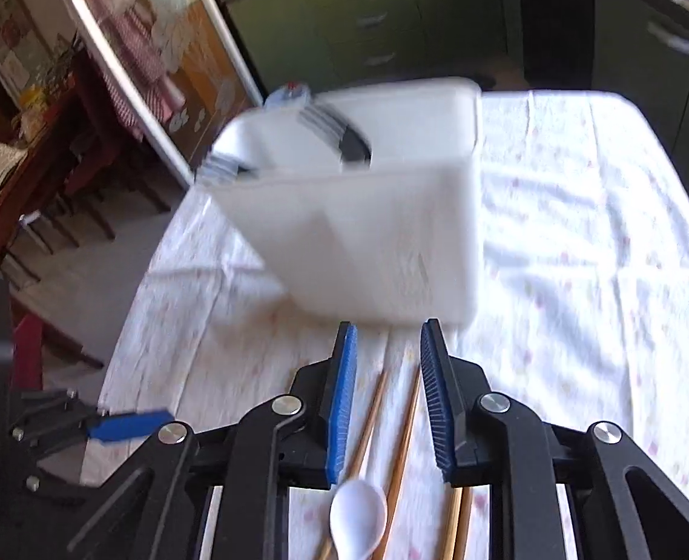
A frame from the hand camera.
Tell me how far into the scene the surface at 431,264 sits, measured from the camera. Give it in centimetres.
19.0 centimetres
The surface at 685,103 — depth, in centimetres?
40.1 centimetres
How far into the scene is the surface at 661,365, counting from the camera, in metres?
0.184 metres
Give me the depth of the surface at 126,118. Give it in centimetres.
119.0 centimetres
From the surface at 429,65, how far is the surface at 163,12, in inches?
51.3 inches
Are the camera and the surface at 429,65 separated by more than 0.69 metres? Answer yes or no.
yes
